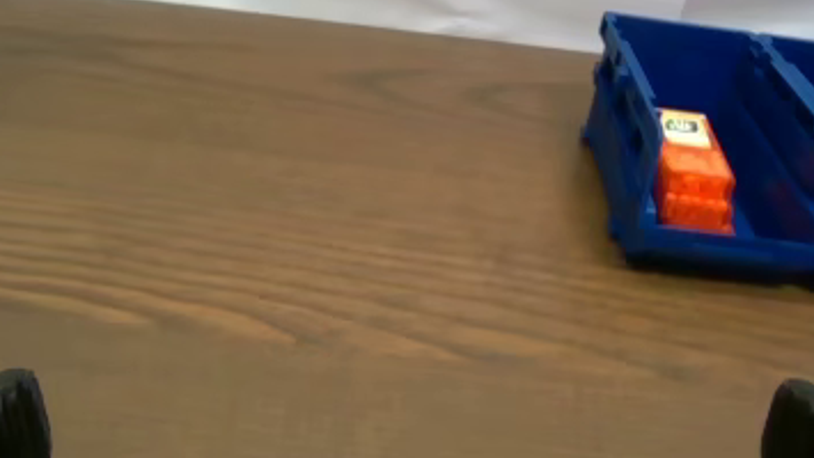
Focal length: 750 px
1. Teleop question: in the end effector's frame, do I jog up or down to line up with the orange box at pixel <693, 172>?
down
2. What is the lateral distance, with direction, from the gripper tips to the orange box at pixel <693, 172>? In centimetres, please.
right 14.3
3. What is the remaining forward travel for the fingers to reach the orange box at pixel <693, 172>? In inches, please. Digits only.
11.2
